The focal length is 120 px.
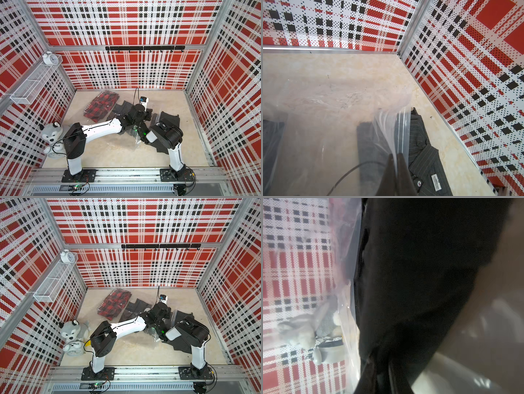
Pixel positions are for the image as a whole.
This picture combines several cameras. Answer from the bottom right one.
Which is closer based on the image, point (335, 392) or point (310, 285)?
point (310, 285)

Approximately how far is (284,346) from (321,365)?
189mm

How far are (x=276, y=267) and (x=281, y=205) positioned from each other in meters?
0.25

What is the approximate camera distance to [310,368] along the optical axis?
0.55 metres

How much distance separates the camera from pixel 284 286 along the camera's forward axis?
481 mm

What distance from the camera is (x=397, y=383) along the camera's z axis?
64 mm

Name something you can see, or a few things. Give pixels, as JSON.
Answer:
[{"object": "dark folded shirt", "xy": [413, 260]}]

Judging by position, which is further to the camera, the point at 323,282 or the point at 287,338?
the point at 323,282

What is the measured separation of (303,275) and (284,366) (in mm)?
385

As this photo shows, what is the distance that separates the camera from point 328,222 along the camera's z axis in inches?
21.92

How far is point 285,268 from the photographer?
18.90 inches

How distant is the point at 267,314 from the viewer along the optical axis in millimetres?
457

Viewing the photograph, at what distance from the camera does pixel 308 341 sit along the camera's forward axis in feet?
1.29

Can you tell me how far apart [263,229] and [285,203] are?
0.456 ft

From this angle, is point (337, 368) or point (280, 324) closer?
point (280, 324)

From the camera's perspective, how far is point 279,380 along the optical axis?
1.611 feet

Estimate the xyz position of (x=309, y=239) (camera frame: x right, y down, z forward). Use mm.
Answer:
(-389, -246, 522)

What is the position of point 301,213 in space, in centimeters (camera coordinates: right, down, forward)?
(-41.6, -34.5, 49.8)
